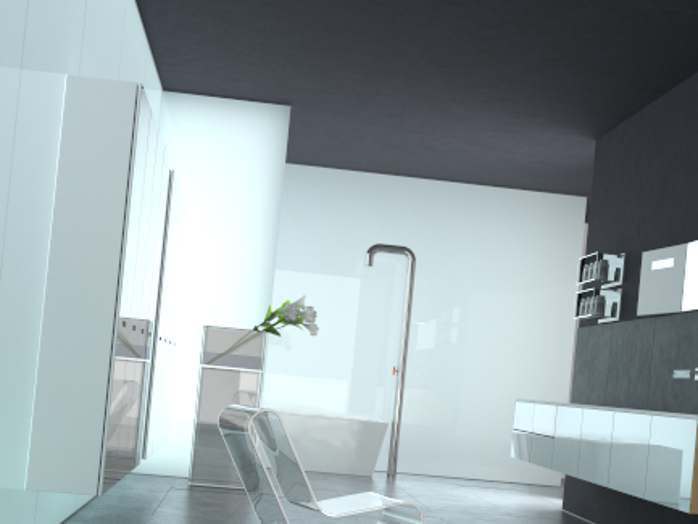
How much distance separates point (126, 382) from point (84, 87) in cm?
181

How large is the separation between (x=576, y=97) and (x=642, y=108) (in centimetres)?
66

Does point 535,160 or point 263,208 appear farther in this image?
point 535,160

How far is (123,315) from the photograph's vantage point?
26.0 feet

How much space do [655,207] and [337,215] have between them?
6740 mm

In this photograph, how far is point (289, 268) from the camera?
18.1m

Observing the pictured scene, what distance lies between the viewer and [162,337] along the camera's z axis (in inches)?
451

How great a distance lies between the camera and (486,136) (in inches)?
591

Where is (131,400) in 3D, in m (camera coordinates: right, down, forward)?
(-1.36, 0.87, 9.02)

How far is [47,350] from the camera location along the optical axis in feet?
25.2

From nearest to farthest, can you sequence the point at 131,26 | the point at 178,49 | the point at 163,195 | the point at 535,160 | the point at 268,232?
1. the point at 163,195
2. the point at 131,26
3. the point at 178,49
4. the point at 268,232
5. the point at 535,160

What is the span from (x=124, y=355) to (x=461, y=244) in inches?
410

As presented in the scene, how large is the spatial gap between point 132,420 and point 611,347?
5264 millimetres

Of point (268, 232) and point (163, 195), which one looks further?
point (268, 232)

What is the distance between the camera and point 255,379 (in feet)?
43.9

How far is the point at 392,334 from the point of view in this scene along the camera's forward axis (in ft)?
59.6

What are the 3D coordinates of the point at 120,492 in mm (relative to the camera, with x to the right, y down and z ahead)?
(-1896, 1916, 11893)

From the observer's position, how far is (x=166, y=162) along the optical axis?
1020 centimetres

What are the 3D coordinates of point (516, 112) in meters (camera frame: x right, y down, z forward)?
(1.59, -1.42, 13.60)

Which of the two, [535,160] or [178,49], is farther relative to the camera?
[535,160]

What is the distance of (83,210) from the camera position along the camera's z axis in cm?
774

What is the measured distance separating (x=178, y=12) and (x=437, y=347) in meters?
7.97

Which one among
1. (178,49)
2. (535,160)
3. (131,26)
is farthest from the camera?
(535,160)
